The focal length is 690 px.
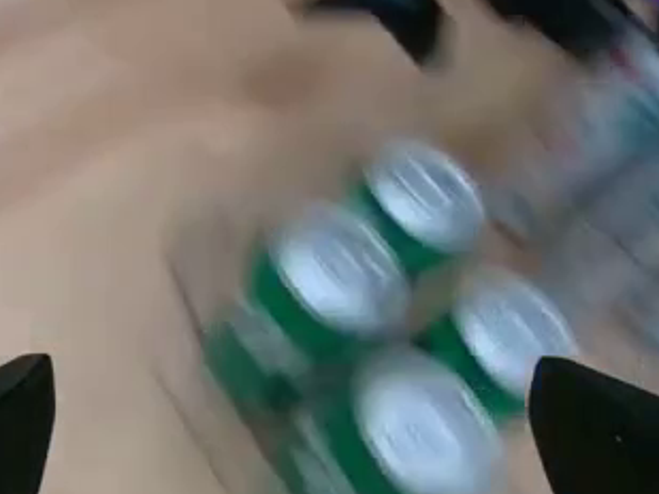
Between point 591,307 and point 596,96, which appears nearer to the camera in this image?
point 596,96

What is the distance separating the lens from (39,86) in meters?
0.427

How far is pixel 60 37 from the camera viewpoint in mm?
455

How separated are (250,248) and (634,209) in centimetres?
24.0

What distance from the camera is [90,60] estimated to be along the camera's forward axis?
457mm

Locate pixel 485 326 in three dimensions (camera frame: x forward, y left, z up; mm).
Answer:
(321, -67, -36)

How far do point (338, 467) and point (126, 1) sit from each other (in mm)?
376

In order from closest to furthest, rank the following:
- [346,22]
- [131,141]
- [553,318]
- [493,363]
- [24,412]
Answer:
[24,412] → [493,363] → [553,318] → [131,141] → [346,22]

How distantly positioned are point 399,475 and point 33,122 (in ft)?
0.993

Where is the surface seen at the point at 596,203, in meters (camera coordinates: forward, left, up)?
(0.490, -0.170, 0.028)

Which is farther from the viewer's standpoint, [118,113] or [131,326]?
[118,113]

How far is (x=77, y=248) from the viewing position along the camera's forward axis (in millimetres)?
385

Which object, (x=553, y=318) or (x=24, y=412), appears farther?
(x=553, y=318)

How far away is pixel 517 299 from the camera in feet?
1.129

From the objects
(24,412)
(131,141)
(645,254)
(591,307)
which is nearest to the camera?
(24,412)

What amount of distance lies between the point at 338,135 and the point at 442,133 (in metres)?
0.098

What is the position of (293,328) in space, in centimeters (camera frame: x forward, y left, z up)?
(30.4, 1.7, -3.6)

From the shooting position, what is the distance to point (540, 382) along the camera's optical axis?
109mm

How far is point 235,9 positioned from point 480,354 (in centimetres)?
35.9

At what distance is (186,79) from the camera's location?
487mm

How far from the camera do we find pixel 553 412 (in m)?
0.105

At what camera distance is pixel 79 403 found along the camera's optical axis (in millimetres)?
342

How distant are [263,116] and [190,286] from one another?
15.6cm
